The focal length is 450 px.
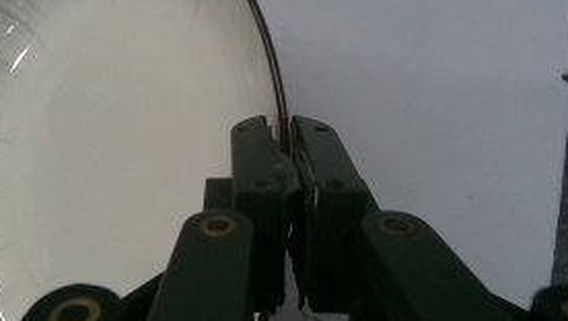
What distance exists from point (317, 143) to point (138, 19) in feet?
0.343

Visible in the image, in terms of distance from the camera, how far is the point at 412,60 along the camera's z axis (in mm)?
154

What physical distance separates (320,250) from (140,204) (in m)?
0.107

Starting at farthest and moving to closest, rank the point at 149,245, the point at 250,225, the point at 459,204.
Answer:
the point at 149,245
the point at 459,204
the point at 250,225

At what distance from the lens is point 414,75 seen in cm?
15.3

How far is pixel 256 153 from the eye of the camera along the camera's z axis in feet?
0.297

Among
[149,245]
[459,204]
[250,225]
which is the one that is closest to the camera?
[250,225]

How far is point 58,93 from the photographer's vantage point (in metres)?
0.182

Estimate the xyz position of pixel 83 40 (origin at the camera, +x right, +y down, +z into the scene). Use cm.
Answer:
(-8.2, -4.9, 17.4)

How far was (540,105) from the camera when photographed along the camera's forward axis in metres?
0.140

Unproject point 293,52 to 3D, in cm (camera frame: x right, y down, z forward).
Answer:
(0.3, -4.1, 16.8)

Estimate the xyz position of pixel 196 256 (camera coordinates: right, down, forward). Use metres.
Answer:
(-0.013, 0.014, 0.065)

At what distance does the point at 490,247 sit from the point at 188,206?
96mm

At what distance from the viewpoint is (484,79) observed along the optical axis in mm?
146

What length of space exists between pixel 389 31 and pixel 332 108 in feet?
0.110

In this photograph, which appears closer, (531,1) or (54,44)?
(531,1)

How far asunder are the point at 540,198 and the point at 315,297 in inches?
3.44

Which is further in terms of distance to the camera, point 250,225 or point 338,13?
point 338,13

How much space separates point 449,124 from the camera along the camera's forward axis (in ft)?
0.480

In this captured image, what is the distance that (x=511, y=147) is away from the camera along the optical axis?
0.140 metres

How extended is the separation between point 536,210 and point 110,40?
0.157 meters

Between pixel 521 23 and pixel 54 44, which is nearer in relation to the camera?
pixel 521 23

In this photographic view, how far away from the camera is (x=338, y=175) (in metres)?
0.082
